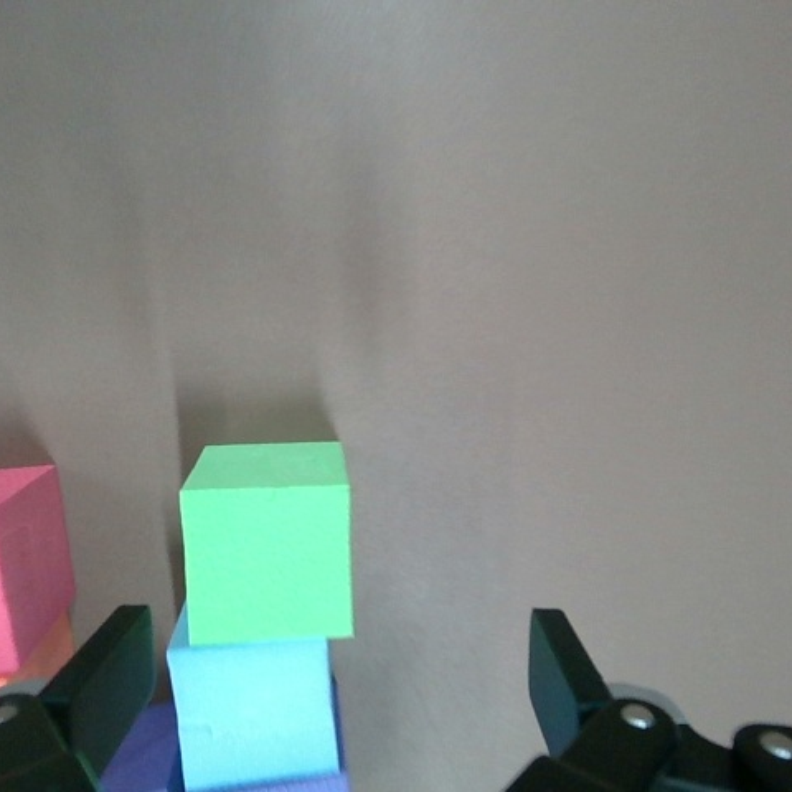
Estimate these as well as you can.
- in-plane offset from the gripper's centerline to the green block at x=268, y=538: Left by 3 centimetres, up by 1 centimetre.
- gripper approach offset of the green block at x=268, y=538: 6 centimetres.
